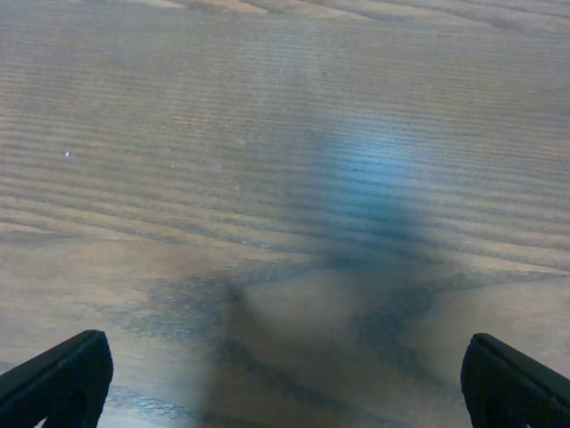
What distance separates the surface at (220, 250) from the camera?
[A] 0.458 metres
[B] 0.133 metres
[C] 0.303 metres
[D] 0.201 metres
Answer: [D]
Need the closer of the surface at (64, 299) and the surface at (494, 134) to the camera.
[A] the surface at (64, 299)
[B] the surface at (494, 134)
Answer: [A]
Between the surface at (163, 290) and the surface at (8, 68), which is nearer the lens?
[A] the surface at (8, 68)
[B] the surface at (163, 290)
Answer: [B]
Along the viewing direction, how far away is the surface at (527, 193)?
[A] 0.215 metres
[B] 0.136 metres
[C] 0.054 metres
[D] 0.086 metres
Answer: [A]
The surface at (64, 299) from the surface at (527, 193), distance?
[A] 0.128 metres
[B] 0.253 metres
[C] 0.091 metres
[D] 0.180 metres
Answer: [B]
